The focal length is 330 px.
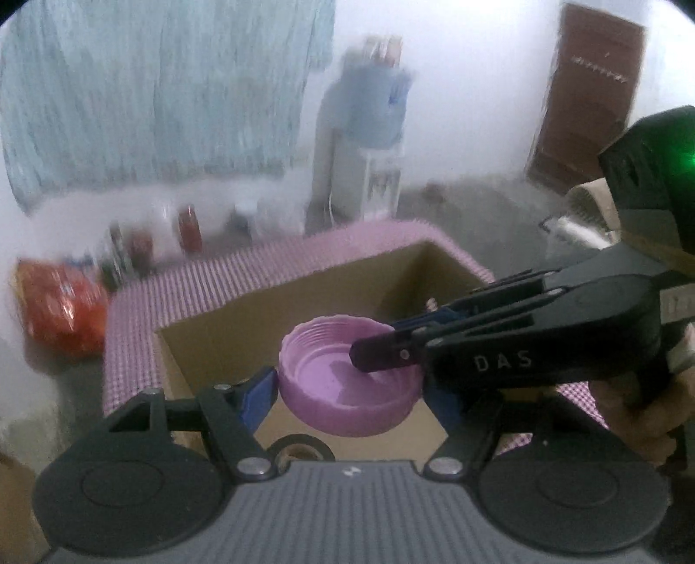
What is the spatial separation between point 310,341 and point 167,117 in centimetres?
129.9

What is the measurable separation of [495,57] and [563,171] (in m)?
1.284

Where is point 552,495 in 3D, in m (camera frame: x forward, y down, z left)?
(0.044, 0.038, -0.039)

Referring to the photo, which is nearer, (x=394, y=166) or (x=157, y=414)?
(x=157, y=414)

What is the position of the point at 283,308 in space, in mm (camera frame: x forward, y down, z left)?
(335, 10, 69)

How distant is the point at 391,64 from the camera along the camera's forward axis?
116.2 cm

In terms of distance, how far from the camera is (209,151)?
119.0 cm

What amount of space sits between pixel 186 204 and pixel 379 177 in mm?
953

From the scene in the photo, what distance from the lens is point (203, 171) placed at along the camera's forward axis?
1.251 m

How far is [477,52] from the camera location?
147.6 cm

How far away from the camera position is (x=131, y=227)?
1226 millimetres

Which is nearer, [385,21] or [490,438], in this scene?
[490,438]

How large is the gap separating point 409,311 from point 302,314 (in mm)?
156

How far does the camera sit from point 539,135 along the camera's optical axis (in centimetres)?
232.5

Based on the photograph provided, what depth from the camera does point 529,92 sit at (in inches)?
75.46

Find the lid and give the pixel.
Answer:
(348, 393)

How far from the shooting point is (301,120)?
1.327 metres

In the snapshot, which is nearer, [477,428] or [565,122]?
[477,428]
